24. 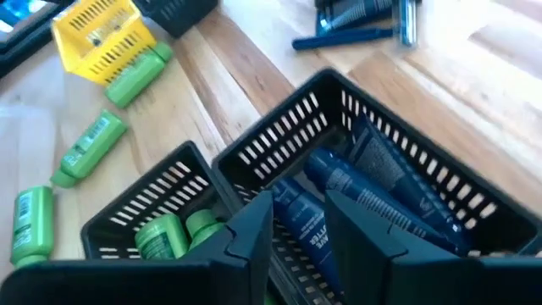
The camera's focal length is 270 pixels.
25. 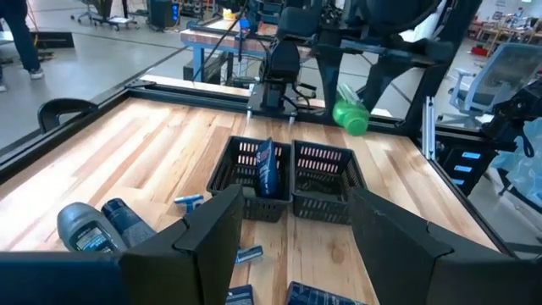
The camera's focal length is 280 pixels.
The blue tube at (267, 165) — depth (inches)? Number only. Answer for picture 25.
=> 16.9
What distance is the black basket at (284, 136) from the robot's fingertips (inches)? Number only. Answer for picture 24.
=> 4.2
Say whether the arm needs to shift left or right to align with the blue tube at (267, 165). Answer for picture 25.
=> left
